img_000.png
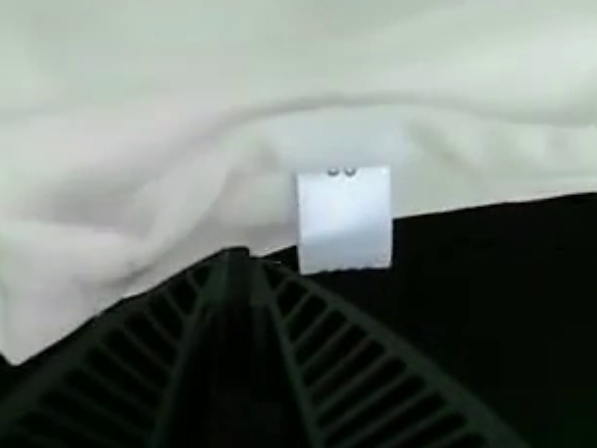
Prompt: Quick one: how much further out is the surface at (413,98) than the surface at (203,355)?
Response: Around 5.1 centimetres, I think.

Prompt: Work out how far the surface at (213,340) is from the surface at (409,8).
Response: Estimated: 7.2 centimetres.

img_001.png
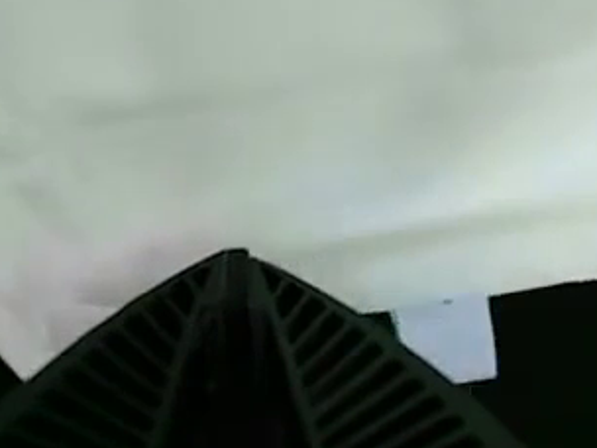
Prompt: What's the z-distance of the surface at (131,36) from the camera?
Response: Maybe 13.9 centimetres.

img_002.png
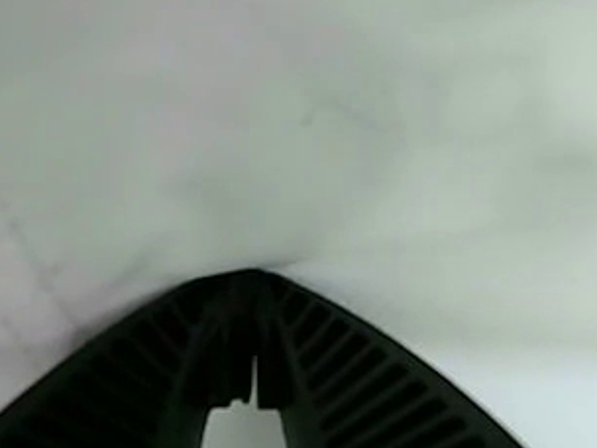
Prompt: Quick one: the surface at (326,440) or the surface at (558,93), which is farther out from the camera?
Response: The surface at (558,93) is deeper.

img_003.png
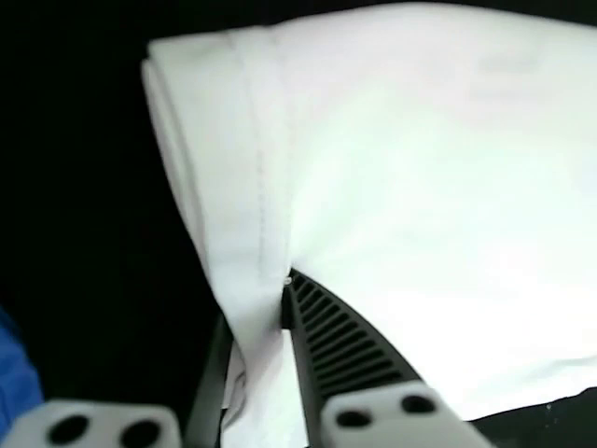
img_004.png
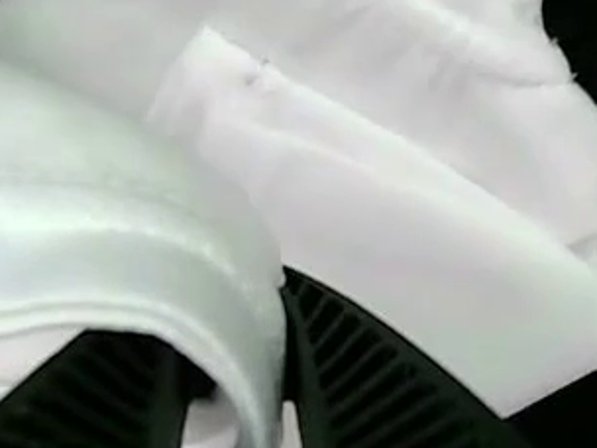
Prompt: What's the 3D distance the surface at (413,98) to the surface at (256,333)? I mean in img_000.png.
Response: Close to 6.3 centimetres.

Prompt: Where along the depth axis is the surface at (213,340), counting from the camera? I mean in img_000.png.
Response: 11.4 centimetres or so.

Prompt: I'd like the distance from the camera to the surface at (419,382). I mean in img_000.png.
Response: About 10.0 centimetres.

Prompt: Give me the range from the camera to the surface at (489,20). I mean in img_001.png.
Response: Looks like 14.8 centimetres.

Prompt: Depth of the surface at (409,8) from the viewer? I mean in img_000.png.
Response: It's 15.3 centimetres away.

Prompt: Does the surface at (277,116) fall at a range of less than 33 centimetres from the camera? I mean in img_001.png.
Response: Yes.

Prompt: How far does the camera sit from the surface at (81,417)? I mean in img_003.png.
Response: Roughly 8.9 centimetres from the viewpoint.

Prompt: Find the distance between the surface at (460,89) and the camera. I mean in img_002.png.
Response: Roughly 11.7 centimetres from the viewpoint.

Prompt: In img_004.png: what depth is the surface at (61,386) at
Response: Maybe 10.2 centimetres.

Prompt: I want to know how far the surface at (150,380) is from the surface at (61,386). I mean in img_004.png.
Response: About 1.0 centimetres, straight-line.

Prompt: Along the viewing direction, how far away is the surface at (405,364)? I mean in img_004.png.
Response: 10.6 centimetres or so.

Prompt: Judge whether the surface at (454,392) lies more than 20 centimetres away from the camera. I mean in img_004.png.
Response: No.

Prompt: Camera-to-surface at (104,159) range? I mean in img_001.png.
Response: About 15.5 centimetres from the camera.

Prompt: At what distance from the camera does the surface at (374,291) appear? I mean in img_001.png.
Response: 17.7 centimetres.

